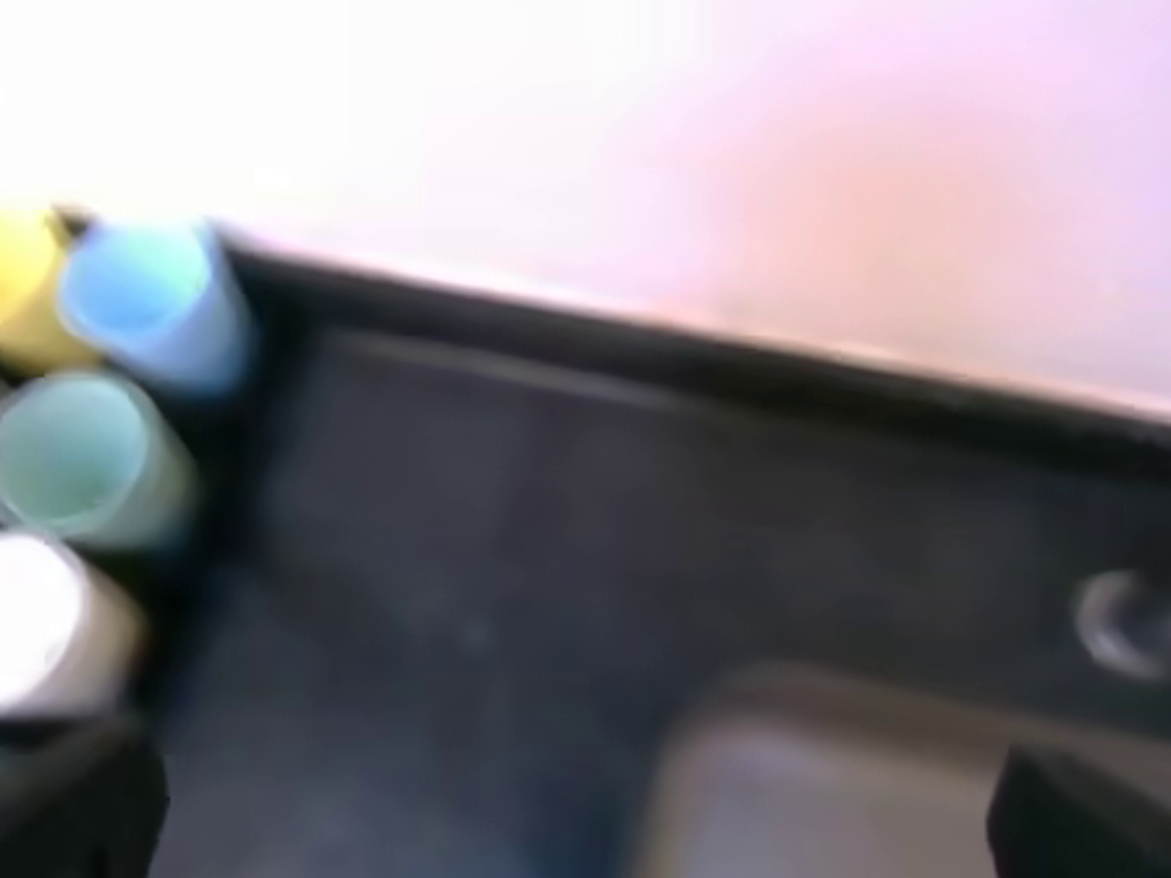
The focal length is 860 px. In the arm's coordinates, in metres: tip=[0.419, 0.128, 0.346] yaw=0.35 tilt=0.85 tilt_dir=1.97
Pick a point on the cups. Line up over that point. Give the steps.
Cups: at (1, 617)
Where the gripper would land: (619, 798)
Error right in the picture ≈ -0.255 m
Error up in the picture ≈ 0.061 m
Picture right, in the arm's axes = (cos(yaw), sin(yaw)) = (cos(0.35), sin(0.35)) = (0.939, 0.343)
Picture up, in the arm's axes = (-sin(yaw), cos(yaw)) = (-0.343, 0.939)
Move = error right × picture right + error up × picture up = -0.255 × (0.939, 0.343) + 0.061 × (-0.343, 0.939) = (-0.260, -0.030) m
Target = tip + move = (0.419, 0.128) + (-0.260, -0.030) = (0.159, 0.098) m
Distance to move = √((-0.260)² + (-0.030)²) = 0.262 m
Lined up to begin with (within 0.02 m)? 0.262 ≥ 0.02, so no
